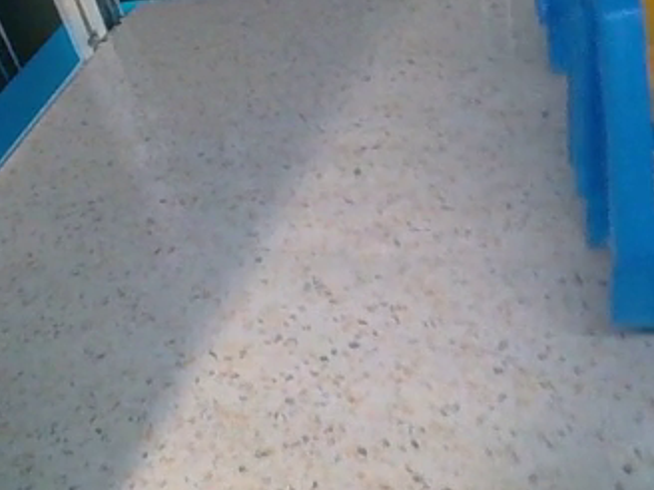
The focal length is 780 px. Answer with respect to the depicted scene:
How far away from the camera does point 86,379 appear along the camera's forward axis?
11.98 inches

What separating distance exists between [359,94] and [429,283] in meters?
0.159

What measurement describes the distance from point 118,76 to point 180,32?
6.3cm

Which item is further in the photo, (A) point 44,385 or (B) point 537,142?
(B) point 537,142

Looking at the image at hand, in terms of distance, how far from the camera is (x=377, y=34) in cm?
48.4

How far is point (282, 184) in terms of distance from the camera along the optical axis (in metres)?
0.380

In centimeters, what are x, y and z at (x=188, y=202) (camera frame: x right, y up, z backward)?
(-7.0, 2.2, -38.5)

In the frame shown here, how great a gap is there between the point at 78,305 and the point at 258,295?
8.4 cm

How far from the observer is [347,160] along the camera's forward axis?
15.13 inches

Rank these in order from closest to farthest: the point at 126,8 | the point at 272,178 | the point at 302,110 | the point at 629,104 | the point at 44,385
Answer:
the point at 629,104
the point at 44,385
the point at 272,178
the point at 302,110
the point at 126,8

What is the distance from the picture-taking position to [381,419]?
0.264 meters

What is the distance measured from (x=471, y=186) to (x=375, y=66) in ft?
0.439

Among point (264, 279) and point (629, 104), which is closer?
point (629, 104)

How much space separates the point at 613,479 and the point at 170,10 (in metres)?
0.484

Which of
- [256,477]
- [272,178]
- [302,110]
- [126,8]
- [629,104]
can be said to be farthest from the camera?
[126,8]

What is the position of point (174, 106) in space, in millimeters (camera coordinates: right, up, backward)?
(-93, 85, -468)

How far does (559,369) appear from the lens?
26.5 cm

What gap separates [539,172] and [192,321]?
0.164 m

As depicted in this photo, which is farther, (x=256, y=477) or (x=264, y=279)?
(x=264, y=279)

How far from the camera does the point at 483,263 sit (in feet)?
1.022

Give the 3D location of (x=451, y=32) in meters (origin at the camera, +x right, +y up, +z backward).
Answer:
(0.074, 0.126, -0.465)

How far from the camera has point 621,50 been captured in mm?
215

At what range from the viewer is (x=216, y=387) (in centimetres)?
28.9
